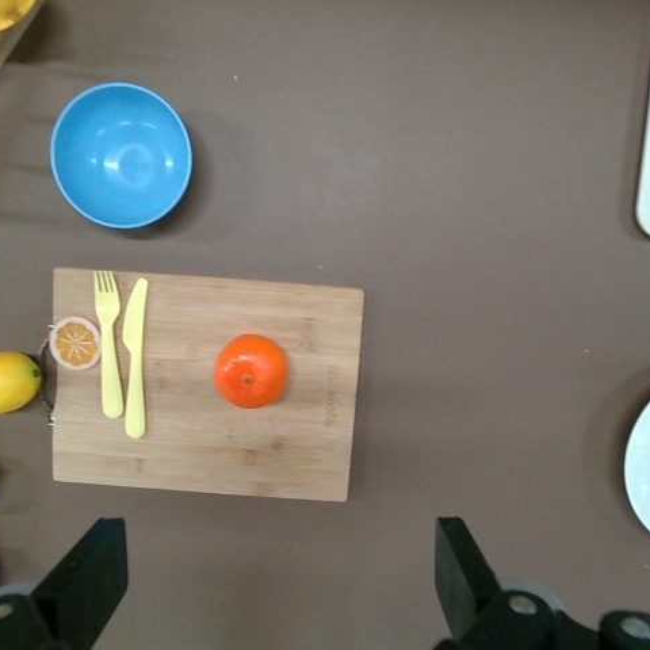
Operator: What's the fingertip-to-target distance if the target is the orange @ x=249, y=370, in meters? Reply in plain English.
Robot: The fingertips are 0.350 m from the orange @ x=249, y=370.
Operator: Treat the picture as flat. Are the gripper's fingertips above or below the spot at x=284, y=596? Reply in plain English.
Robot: The gripper's fingertips appear above the spot at x=284, y=596 in the picture.
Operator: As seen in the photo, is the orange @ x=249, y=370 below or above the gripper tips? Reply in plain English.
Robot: In the photo, the orange @ x=249, y=370 is above the gripper tips.
